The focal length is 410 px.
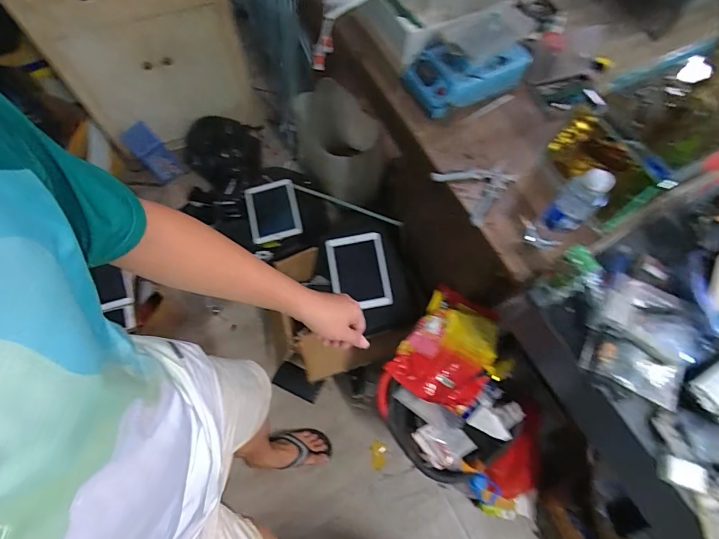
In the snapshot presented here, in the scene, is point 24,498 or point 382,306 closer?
point 24,498

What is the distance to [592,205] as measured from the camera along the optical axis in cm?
65.5

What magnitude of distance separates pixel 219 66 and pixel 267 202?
0.50 meters

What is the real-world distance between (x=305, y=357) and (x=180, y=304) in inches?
19.42

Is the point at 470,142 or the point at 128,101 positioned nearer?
the point at 470,142

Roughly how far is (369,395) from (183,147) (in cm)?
125.3

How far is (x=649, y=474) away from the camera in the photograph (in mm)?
940

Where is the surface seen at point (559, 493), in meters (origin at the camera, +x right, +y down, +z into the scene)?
(0.547, 0.613, 1.108)

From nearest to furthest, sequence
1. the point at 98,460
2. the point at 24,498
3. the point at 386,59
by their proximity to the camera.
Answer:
the point at 24,498, the point at 98,460, the point at 386,59

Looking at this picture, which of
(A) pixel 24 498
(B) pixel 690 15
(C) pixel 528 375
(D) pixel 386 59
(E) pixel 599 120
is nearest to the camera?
(A) pixel 24 498

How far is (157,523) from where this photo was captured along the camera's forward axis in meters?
0.38

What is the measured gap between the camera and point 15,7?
113.4 centimetres

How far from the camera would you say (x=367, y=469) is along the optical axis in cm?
129.2

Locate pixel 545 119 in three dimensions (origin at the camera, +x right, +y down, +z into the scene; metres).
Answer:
(0.412, -0.333, 0.900)

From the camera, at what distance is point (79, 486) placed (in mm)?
265

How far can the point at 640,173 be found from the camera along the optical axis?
72.7cm

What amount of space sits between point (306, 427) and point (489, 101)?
3.648 feet

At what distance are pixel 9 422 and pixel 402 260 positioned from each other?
109.6 cm

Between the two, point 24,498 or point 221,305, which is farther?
point 221,305

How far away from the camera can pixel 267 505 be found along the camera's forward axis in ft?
4.11

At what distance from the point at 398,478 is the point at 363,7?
1.30m

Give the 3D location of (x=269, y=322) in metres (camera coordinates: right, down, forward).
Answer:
(-0.307, 0.181, 1.393)

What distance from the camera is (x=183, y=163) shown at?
1654mm
